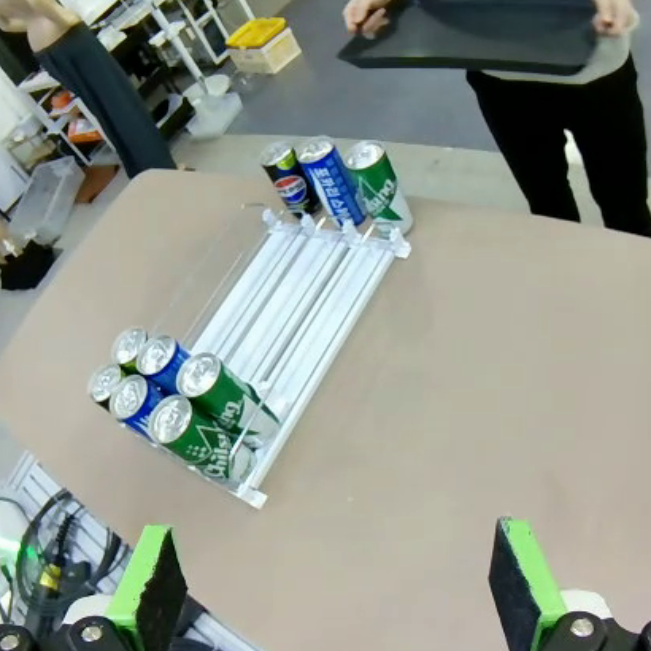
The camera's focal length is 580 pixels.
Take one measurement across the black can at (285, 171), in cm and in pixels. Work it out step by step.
Real span ≈ 11.0 cm
Endpoints: (271, 145), (306, 211)
Apparent span = √((306 − 271)² + (211 − 145)²) = 75 px
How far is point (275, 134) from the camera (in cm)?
271.2
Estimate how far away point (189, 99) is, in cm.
298.1
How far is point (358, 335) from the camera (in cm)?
69.9
